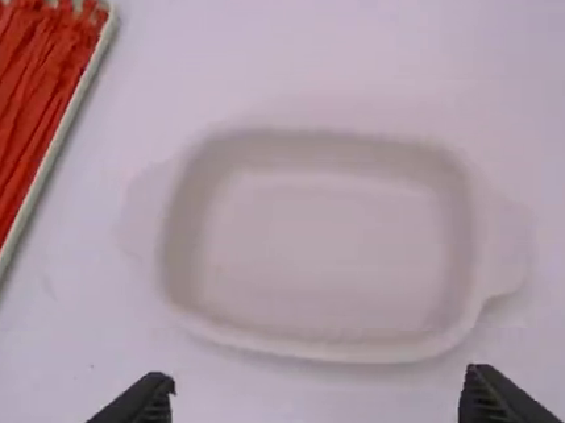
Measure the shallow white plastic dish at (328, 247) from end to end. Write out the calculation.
Actual span ≈ 21.6 cm
Opposite edges: (163, 230), (526, 265)
Span in the image = sqrt((526 - 163)^2 + (265 - 230)^2) = 365 px
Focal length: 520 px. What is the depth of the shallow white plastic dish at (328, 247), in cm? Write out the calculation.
Distance = focal length * actual span / span in the image = 520 * 21.6 / 365 = 30.8 cm
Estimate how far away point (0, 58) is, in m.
0.407
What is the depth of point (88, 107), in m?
0.398
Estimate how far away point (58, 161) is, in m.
0.378
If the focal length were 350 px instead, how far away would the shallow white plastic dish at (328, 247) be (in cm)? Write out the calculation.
Distance = focal length * actual span / span in the image = 350 * 21.6 / 365 = 20.7 cm
